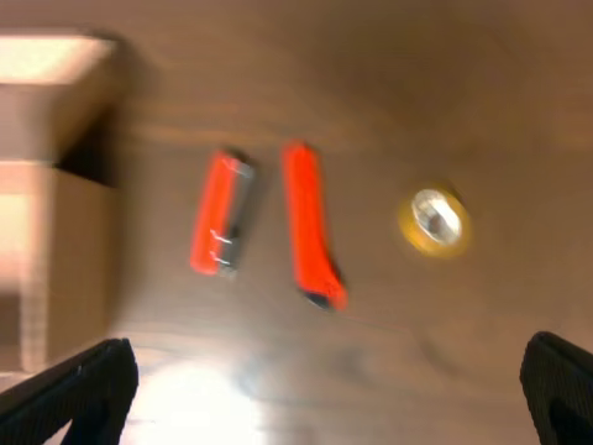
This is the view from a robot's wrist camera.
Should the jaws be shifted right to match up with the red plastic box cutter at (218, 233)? no
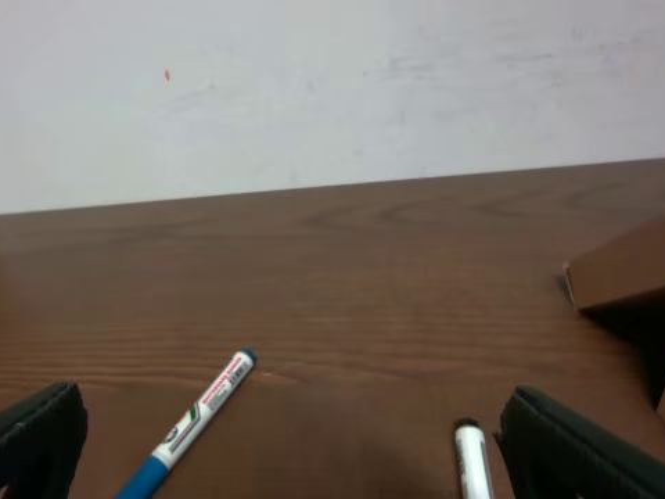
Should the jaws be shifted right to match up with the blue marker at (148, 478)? no
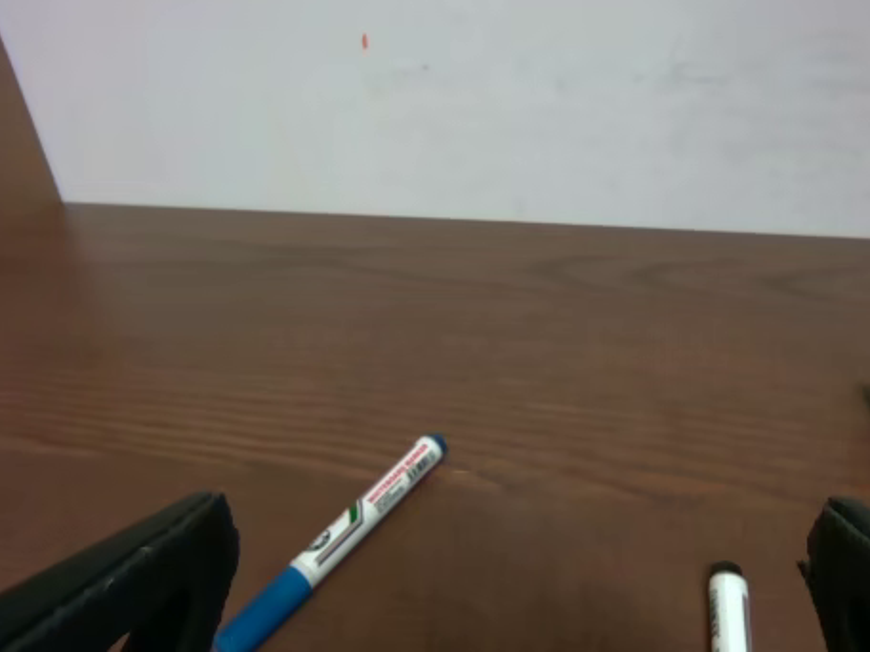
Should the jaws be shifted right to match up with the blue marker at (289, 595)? no
